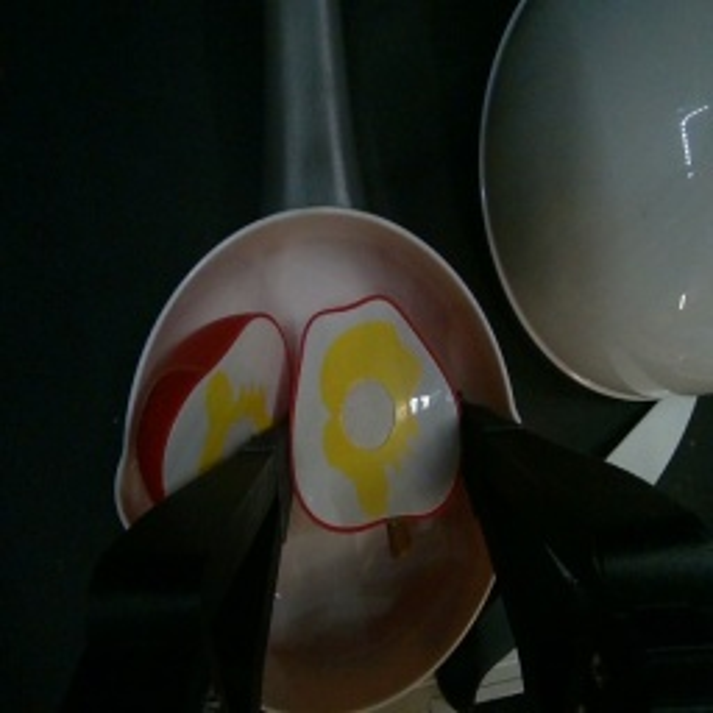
Tell me how far into the scene pixel (x=608, y=408) sits, measured from the camera. A rough figure will do.
16 cm
How far away from the viewer does pixel (x=162, y=288) sit? A rough figure will do.
15 cm
Pixel (x=126, y=366) is how far from the camera? A rough figure will do.
15 cm
Distance between pixel (x=126, y=366) and pixel (x=608, y=408) please
A rough figure will do.
17 cm
